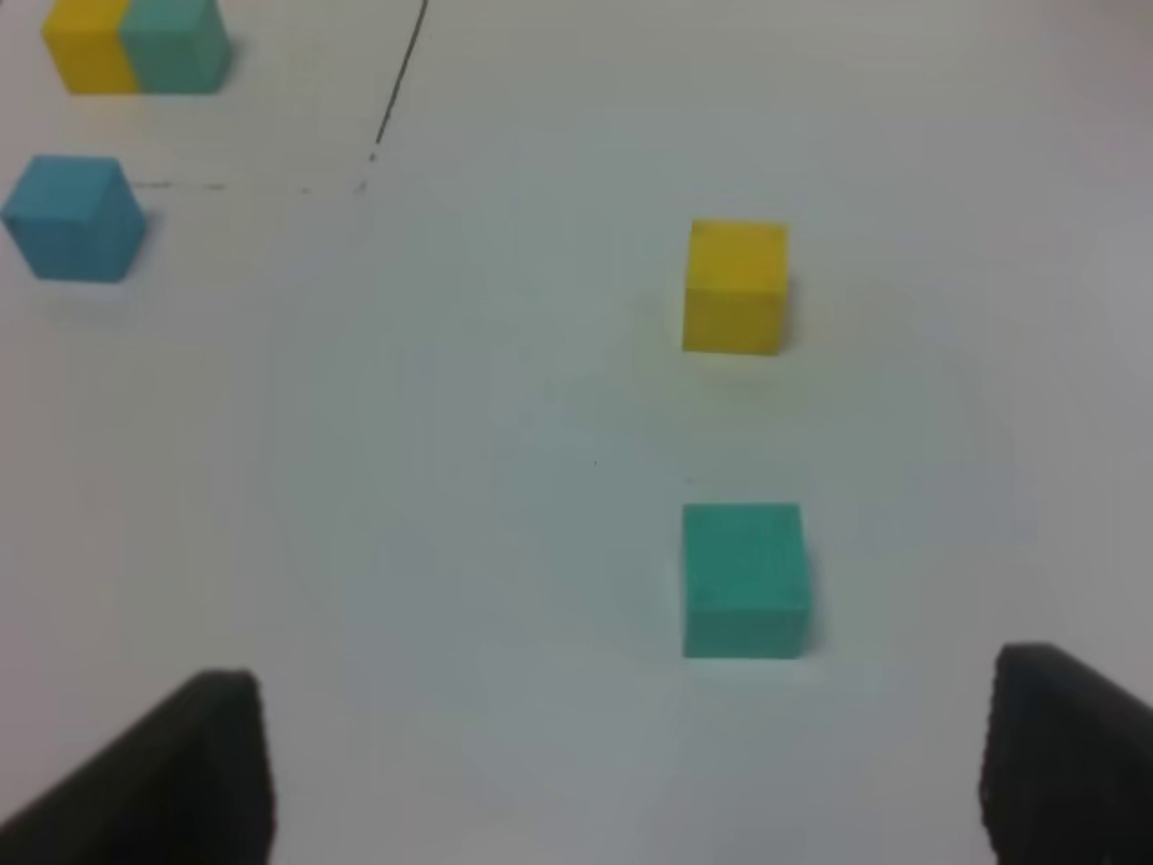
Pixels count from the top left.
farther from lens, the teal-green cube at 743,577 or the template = template
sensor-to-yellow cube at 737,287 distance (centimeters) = 44
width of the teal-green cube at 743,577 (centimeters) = 4
